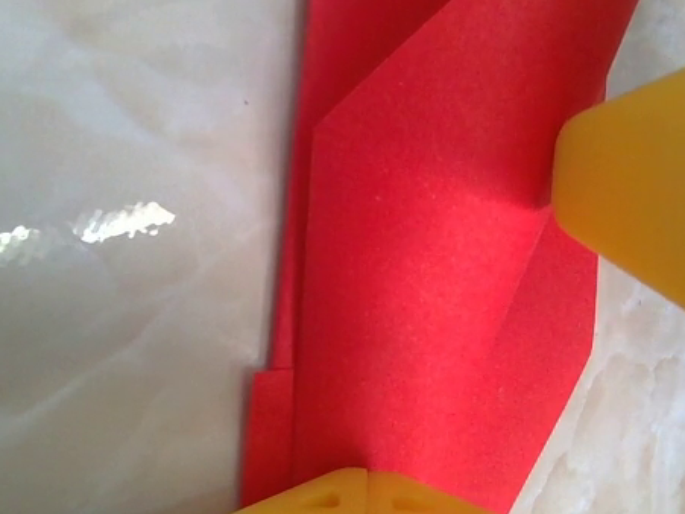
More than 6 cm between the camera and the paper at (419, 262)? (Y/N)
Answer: Y
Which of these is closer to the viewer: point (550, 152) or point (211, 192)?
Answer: point (211, 192)
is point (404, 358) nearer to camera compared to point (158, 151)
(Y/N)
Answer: N
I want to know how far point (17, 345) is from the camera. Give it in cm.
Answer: 6.5 cm
